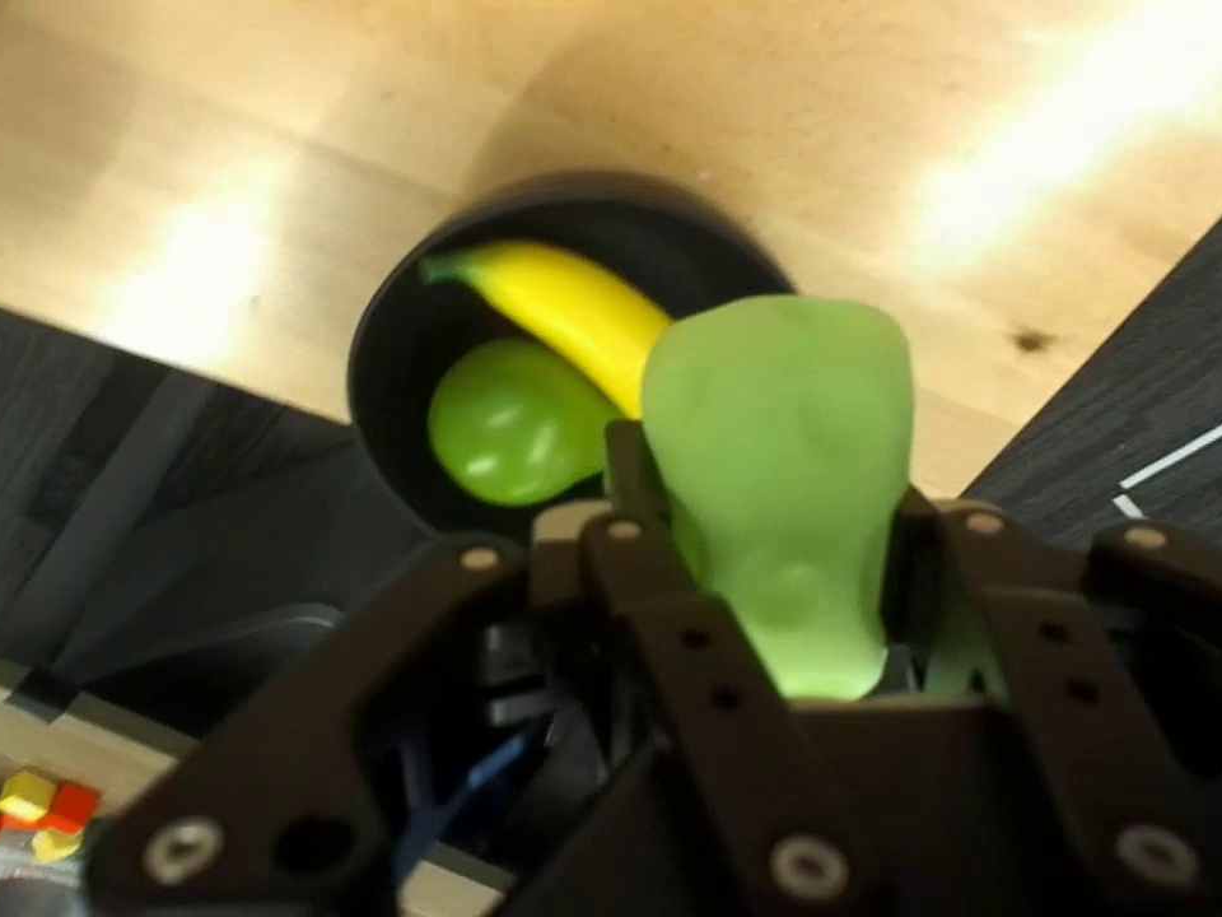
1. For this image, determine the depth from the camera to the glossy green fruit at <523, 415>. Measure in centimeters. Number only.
35.1
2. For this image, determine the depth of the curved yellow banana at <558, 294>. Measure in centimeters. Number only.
33.1
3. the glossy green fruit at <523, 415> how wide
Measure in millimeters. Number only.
66
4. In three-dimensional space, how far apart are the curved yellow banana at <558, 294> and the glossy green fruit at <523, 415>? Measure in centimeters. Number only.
4.8
